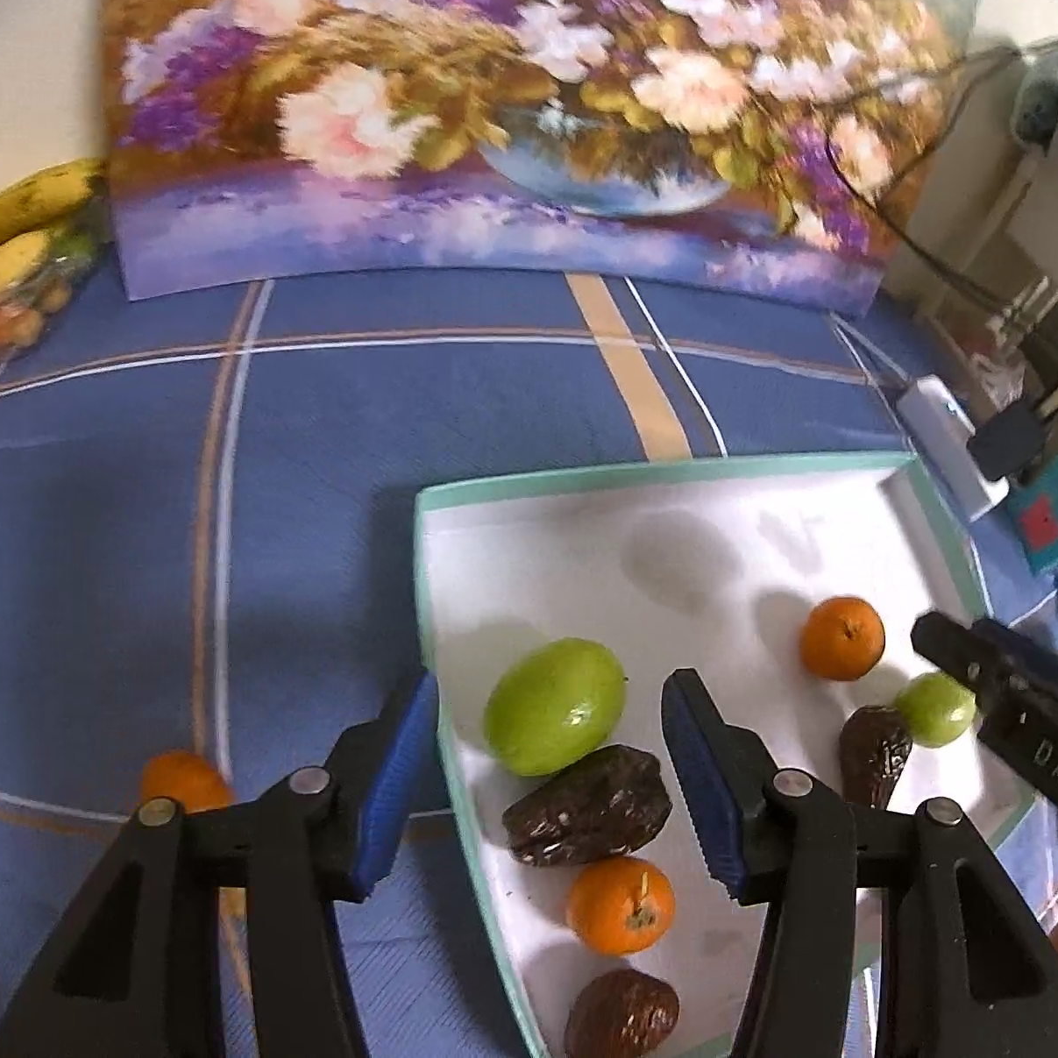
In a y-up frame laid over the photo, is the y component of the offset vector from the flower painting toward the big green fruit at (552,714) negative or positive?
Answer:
negative
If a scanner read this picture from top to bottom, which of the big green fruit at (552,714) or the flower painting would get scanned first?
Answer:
the flower painting
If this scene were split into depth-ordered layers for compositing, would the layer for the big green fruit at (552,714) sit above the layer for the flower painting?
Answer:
yes
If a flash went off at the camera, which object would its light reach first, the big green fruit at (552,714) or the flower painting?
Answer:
the big green fruit
